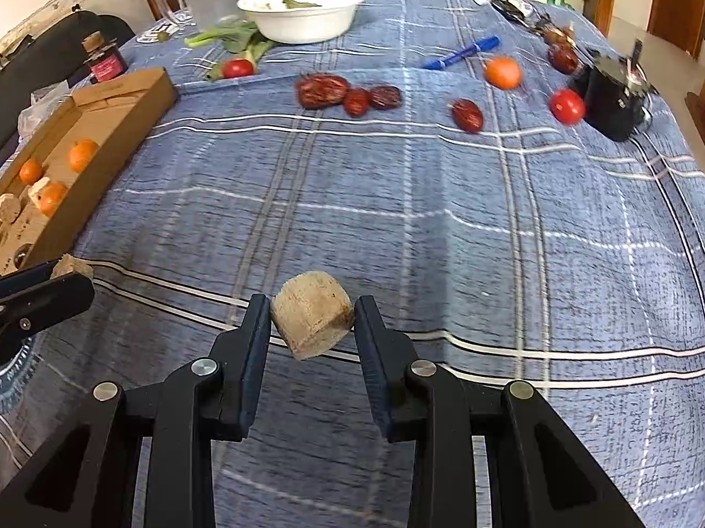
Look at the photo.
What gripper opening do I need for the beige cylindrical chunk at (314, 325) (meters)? 0.027
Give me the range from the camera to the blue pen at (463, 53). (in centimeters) 27.9
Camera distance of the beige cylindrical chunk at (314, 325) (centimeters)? 10.4
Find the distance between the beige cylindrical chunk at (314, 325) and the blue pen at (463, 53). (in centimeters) 30.8
